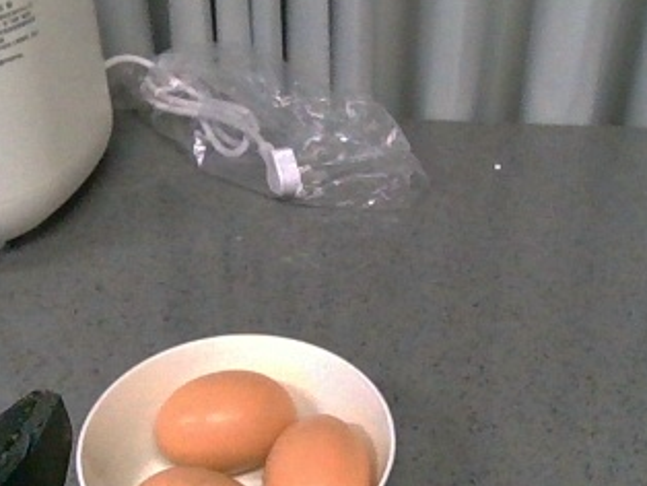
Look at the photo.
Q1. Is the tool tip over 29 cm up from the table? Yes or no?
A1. no

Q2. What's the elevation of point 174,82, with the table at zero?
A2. 4.4 cm

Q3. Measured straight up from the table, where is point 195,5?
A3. 9.8 cm

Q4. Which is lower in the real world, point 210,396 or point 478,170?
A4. point 478,170

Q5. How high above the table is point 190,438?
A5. 3.3 cm

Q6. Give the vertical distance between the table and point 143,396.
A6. 3.9 cm

